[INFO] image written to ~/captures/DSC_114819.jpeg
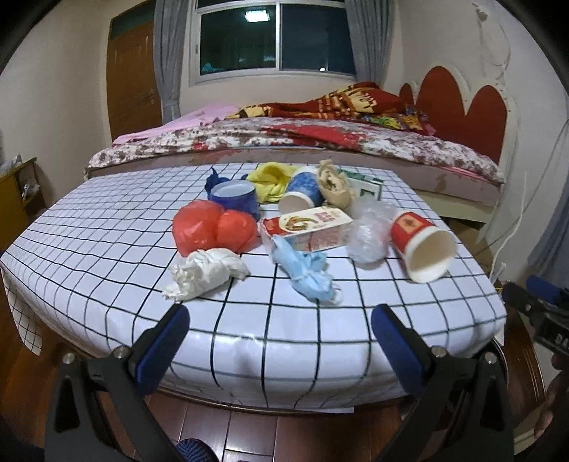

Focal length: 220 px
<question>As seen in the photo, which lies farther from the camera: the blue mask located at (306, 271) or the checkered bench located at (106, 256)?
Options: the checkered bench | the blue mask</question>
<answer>the checkered bench</answer>
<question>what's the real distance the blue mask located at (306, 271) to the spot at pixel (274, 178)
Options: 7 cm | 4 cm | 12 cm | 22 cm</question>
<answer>22 cm</answer>
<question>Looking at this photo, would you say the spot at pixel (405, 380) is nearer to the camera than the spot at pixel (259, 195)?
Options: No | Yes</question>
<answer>Yes</answer>
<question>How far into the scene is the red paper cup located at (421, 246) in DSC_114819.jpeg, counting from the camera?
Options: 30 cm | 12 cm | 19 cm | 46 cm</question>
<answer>19 cm</answer>
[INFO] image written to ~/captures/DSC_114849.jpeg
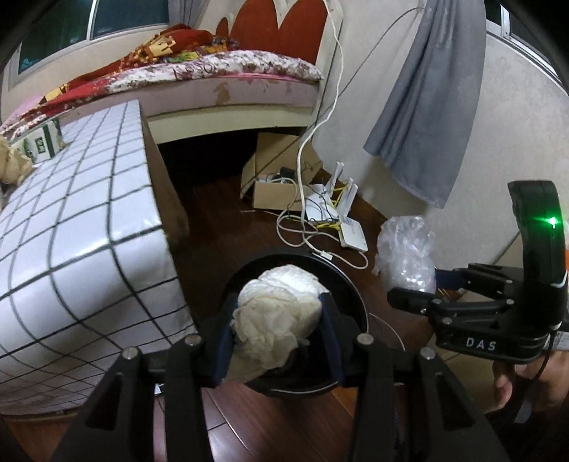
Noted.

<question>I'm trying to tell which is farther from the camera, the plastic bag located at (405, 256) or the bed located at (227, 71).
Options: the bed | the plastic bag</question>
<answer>the bed</answer>
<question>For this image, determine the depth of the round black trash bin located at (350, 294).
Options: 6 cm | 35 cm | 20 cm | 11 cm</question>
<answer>35 cm</answer>
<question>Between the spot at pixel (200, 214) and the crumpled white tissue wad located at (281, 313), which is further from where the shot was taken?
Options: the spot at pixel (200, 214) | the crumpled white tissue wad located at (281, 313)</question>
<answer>the spot at pixel (200, 214)</answer>
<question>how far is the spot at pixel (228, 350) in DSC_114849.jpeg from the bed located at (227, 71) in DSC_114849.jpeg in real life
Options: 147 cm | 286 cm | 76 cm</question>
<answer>76 cm</answer>
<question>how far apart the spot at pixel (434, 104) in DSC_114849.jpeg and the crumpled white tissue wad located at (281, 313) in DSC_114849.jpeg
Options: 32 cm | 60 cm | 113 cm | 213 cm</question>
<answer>60 cm</answer>
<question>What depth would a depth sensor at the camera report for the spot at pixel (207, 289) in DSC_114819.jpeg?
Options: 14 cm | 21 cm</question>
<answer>21 cm</answer>
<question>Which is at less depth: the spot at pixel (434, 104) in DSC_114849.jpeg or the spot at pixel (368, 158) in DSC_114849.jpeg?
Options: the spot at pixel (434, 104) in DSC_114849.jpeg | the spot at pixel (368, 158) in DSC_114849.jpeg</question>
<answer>the spot at pixel (434, 104) in DSC_114849.jpeg</answer>
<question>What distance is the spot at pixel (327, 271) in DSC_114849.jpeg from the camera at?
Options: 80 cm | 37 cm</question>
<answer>37 cm</answer>
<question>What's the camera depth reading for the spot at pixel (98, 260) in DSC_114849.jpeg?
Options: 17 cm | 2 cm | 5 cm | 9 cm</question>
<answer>9 cm</answer>
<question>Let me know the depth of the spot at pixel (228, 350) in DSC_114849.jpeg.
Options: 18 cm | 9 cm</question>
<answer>9 cm</answer>
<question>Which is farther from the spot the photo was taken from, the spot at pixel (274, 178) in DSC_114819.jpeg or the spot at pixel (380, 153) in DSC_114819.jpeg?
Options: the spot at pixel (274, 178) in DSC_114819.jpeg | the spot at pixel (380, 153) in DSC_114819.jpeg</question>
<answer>the spot at pixel (380, 153) in DSC_114819.jpeg</answer>
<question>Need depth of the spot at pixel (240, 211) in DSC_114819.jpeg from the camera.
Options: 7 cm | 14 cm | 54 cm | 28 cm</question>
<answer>28 cm</answer>
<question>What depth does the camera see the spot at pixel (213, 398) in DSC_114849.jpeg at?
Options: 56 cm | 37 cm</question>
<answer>37 cm</answer>
